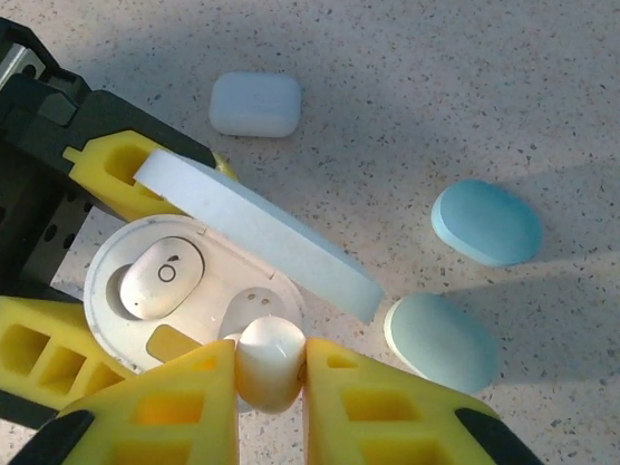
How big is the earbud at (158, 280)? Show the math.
Real size ≈ 2.2 cm
Opposite edges: (128, 311), (195, 245)
Size in pixels = sqrt((195 - 128)^2 + (311 - 245)^2) = 94 px
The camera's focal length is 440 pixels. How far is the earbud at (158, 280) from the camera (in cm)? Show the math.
Distance = focal length * real size / size in pixels = 440 * 2.2 / 94 = 10.3 cm
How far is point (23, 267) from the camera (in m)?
0.141
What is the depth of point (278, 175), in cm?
28.8
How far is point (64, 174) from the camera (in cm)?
11.4
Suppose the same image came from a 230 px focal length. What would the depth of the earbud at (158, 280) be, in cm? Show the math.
Distance = focal length * real size / size in pixels = 230 * 2.2 / 94 = 5.4 cm
